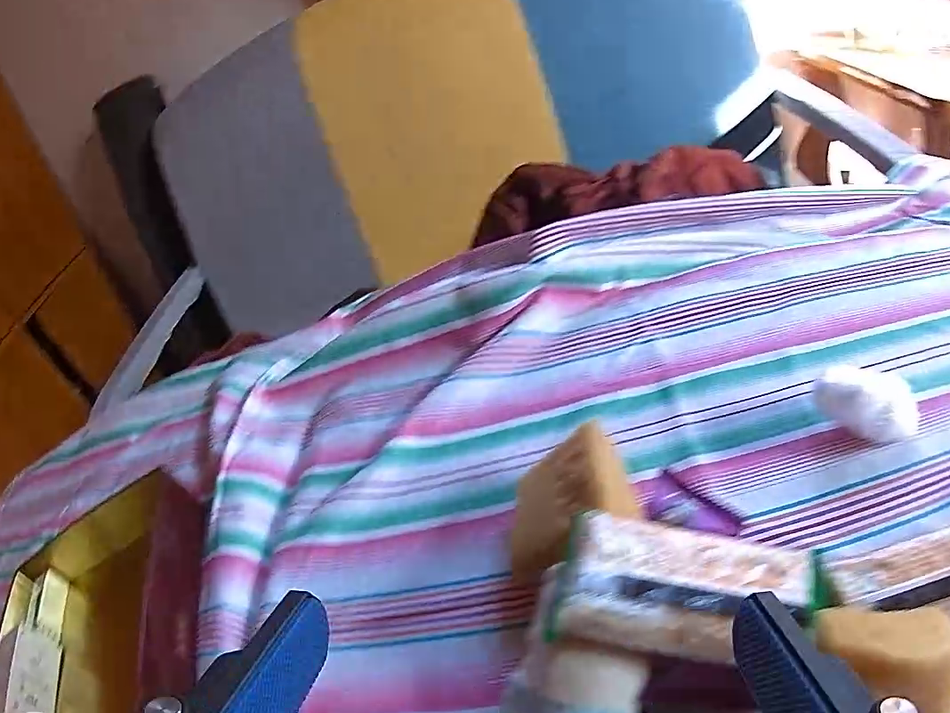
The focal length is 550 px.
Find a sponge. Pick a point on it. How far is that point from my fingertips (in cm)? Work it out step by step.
Where the fingertips would meet: at (533, 590), depth: about 12.9 cm
Sponge: at (583, 474), depth: about 24.8 cm
Ahead = object depth - fingertip depth = 24.8 - 12.9 = 11.9 cm
Right of the fingertips: about 2.4 cm
Down from the fingertips: about -2.0 cm
Straight-line distance = sqrt(ahead^2 + right^2 + down^2) = sqrt(11.9^2 + 2.4^2 + (-2.0)^2) = 12.3 cm
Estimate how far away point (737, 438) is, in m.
0.294
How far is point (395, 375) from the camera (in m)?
0.412
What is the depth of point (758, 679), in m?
0.095
